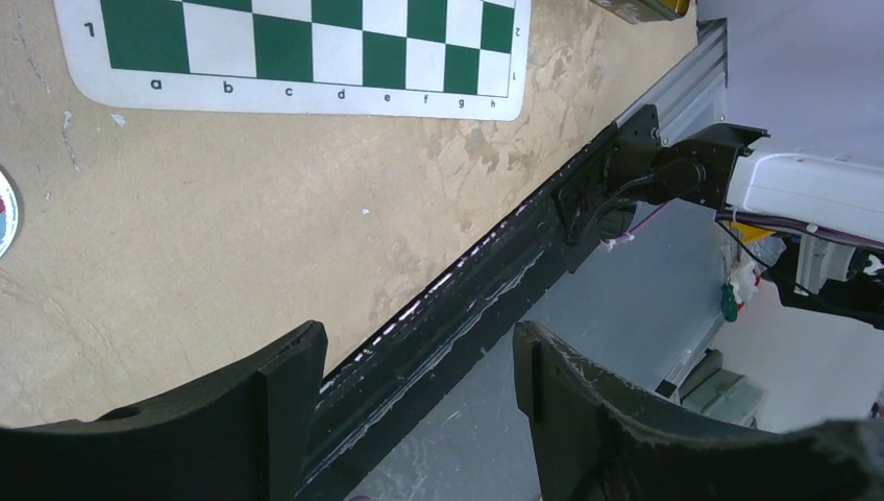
Question: How far past the fingertips, in the pointing direction, is the board @ 413,57, in meters?
Answer: I'd say 0.261 m.

Question: Check: the board @ 413,57 lies to the left of the end effector? (Y/N)
Answer: Y

